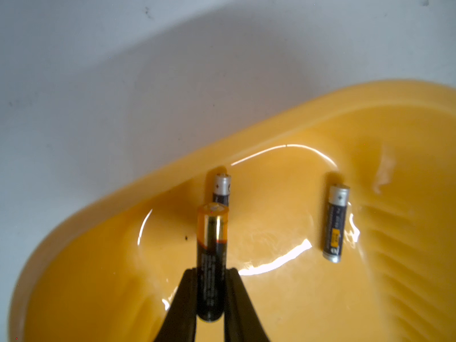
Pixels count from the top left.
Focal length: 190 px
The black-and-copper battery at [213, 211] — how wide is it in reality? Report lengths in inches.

0.5

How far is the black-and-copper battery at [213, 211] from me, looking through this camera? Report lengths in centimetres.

8.0

